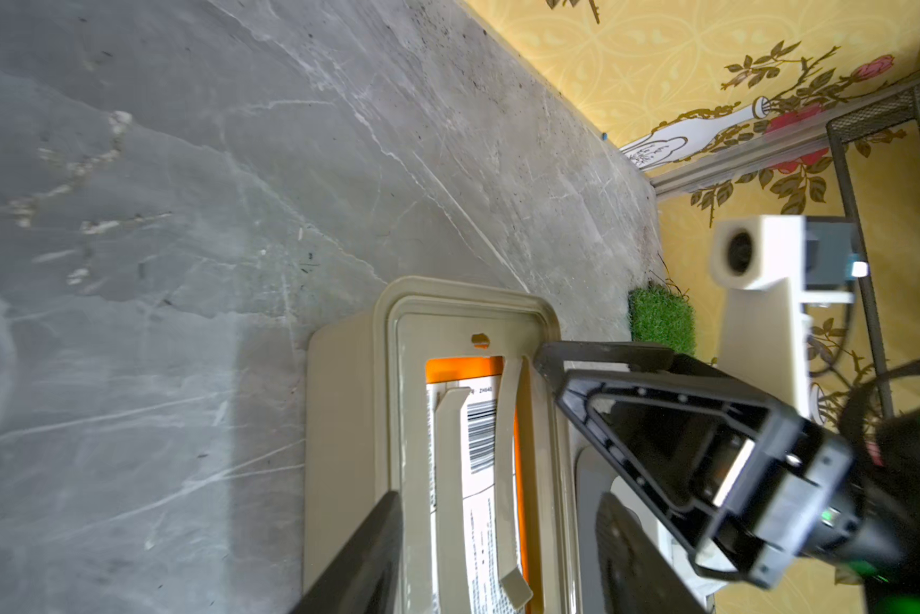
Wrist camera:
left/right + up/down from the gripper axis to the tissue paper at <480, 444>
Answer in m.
Left 0.007 metres, then down 0.052 metres
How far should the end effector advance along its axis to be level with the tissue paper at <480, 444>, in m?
Roughly 0.072 metres
